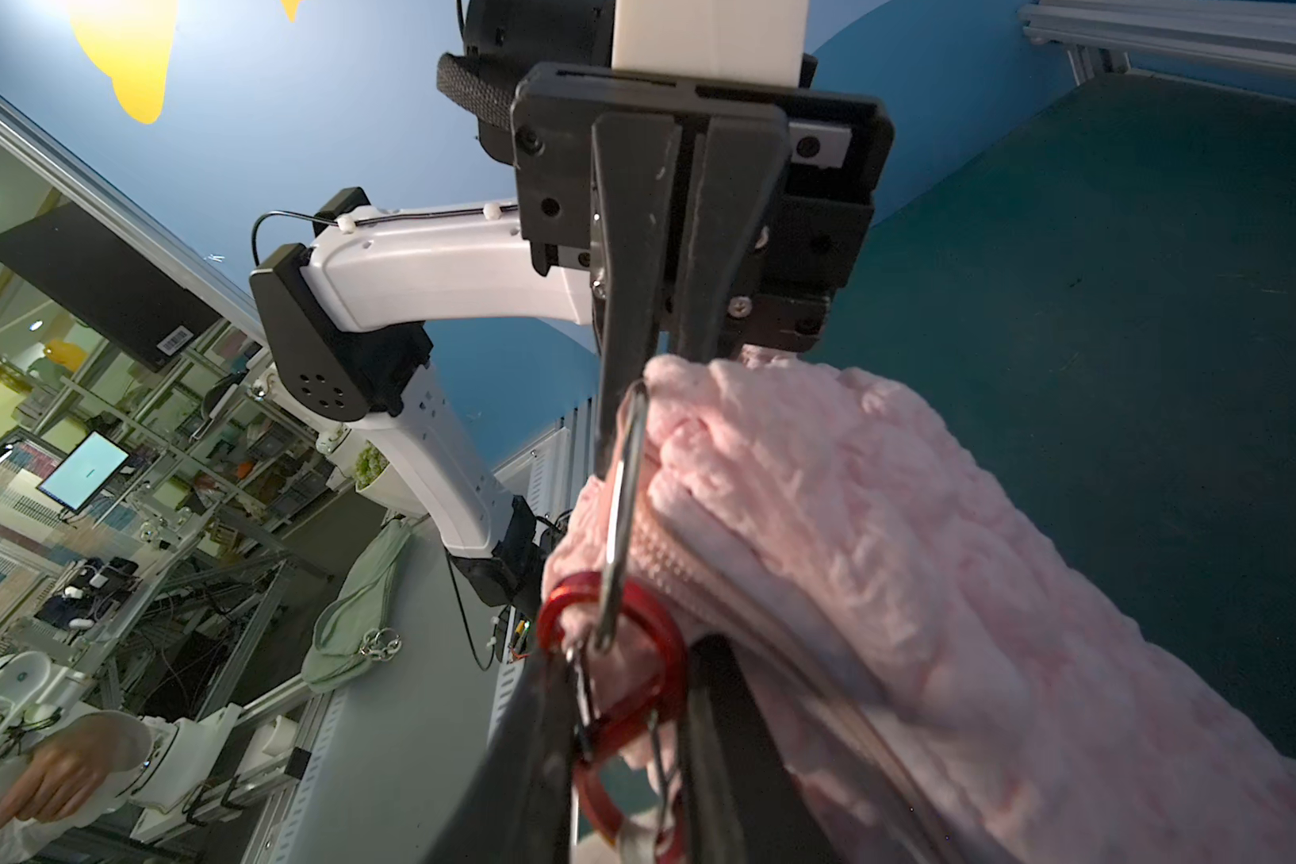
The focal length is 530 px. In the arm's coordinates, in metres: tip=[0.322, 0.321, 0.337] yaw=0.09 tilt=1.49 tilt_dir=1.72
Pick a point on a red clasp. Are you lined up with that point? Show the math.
Red clasp: at (665, 640)
Going straight down, the gripper lands: below the picture
Error right in the picture ≈ 0.020 m
Error up in the picture ≈ -0.008 m (as if seen from straight overhead; perspective puts the point's pixel above the landing spot)
Picture right, in the arm's axes = (cos(yaw), sin(yaw)) = (cos(0.09), sin(0.09)) = (0.996, 0.090)
Picture up, in the arm's axes = (-sin(yaw), cos(yaw)) = (-0.090, 0.996)
Move = error right * picture right + error up * picture up = 0.020 * (0.996, 0.090) + (-0.008) * (-0.090, 0.996) = (0.021, -0.006) m
Target = tip + move = (0.322, 0.321) + (0.021, -0.006) = (0.343, 0.315) m
Distance to move = sqrt(0.021^2 + (-0.006)^2) = 0.022 m
Lined up (within 0.02 m)? 0.022 >= 0.02, so no
